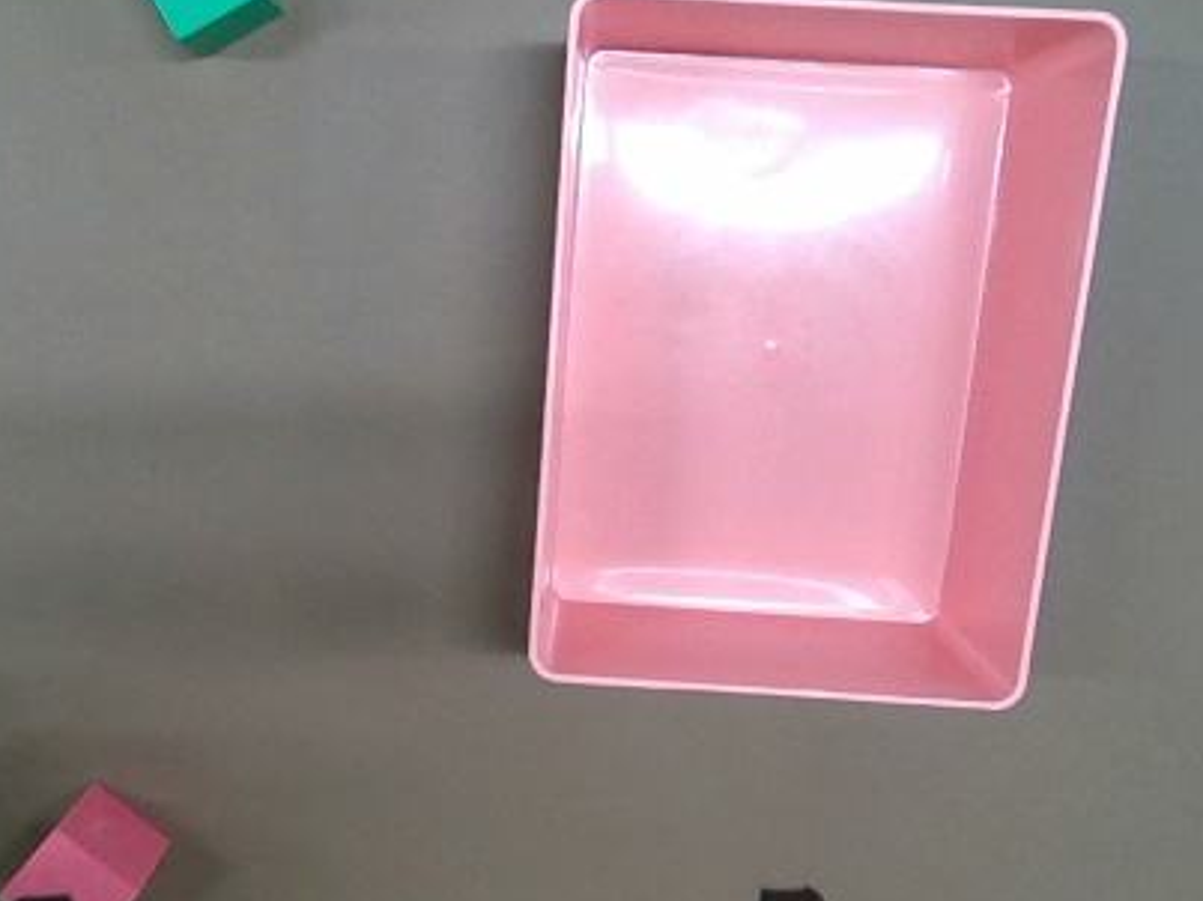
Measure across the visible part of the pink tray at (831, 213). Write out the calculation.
True size ≈ 32.7 cm
Edges: (805, 693), (849, 2)
Size in the image = √((849 - 805)² + (693 - 2)²) = 692 px
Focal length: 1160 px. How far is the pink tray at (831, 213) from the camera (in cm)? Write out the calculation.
Distance = focal length · true size / size in the image = 1160 · 32.7 / 692 = 54.8 cm
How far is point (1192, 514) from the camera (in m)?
0.633
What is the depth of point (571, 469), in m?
0.647
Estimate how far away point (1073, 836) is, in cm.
67.8
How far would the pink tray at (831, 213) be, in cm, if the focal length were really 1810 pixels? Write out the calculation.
Distance = focal length · true size / size in the image = 1810 · 32.7 / 692 = 85.5 cm
